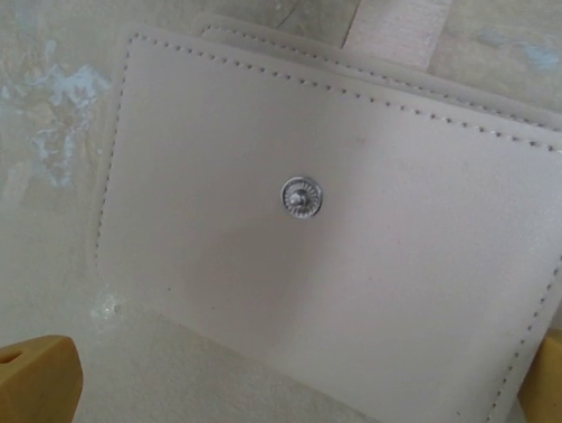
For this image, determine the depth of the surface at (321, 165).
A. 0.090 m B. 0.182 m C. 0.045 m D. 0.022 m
A. 0.090 m
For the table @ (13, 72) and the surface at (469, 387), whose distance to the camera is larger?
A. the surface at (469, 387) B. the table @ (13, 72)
B. the table @ (13, 72)
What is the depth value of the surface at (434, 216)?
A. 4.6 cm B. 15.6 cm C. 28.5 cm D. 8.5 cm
D. 8.5 cm
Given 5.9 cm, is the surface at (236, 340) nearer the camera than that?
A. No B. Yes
A. No
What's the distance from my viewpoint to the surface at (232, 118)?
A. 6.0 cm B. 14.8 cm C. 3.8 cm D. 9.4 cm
D. 9.4 cm
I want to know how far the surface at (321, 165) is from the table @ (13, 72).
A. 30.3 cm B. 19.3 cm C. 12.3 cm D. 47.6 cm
C. 12.3 cm
